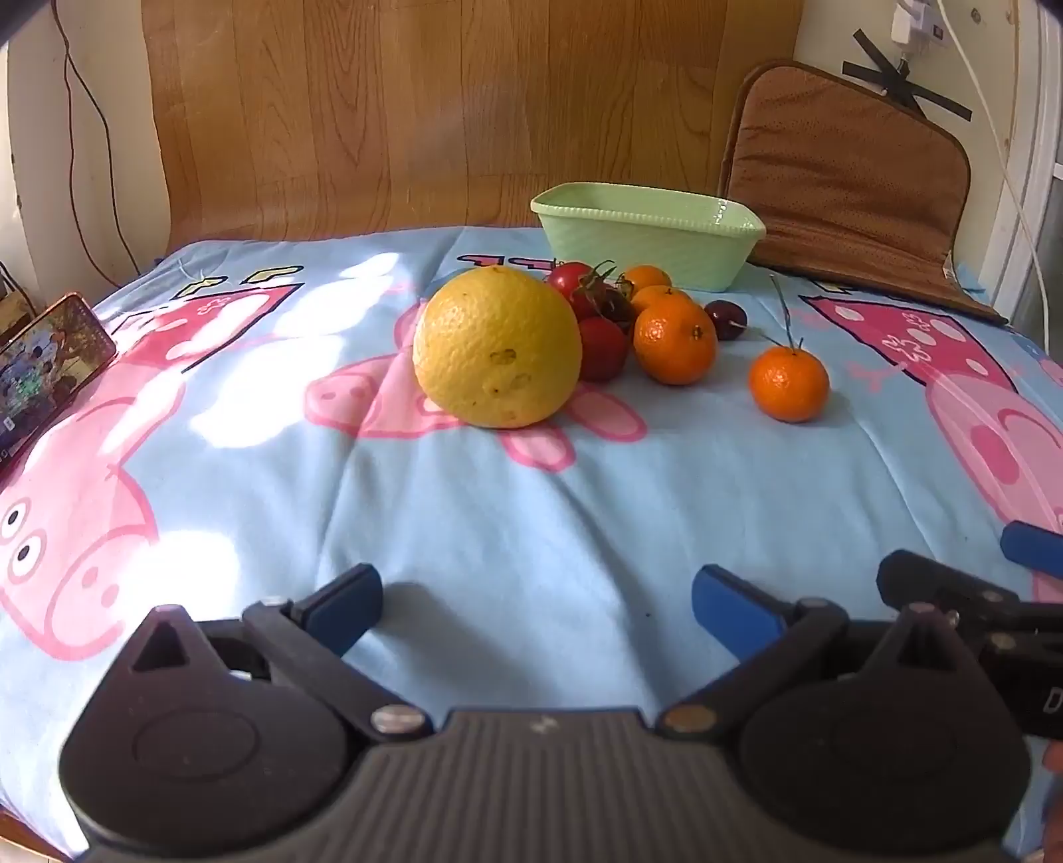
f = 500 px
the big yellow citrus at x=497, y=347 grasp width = 6.4 centimetres.
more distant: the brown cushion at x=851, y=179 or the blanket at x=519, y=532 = The brown cushion.
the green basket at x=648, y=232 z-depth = 30.4 centimetres.
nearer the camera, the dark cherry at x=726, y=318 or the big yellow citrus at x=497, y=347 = The big yellow citrus.
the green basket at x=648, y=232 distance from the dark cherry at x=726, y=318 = 9.0 centimetres.
